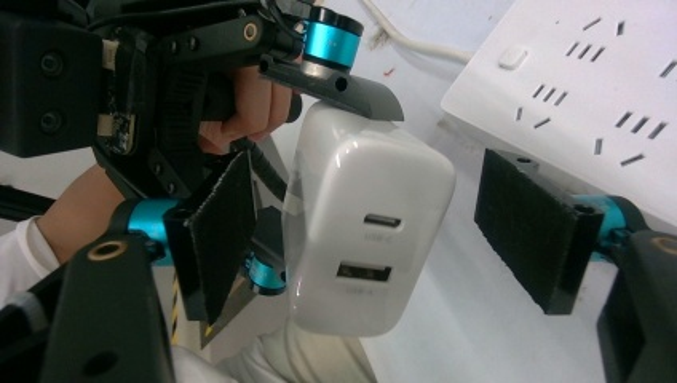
The spot at pixel column 340, row 272 is how far from the camera? Give it in inches. Digits only.
3.4
The power strip at column 589, row 88 is how far from the camera? Give it in inches. Digits only.
6.3
The spot at pixel column 451, row 74 is how far from the camera? Give it in inches. Digits only.
10.5
The spot at pixel column 422, row 85 is how far from the camera? Give it in inches. Digits only.
11.2
The spot at pixel column 535, row 155 is how far from the camera? Give it in inches. Digits only.
6.6
The spot at pixel column 211, row 63 is how far from the camera? Give it in inches. Digits only.
4.7
So which is further, the spot at pixel column 463, row 130 or the spot at pixel column 219, row 235?
spot at pixel column 463, row 130
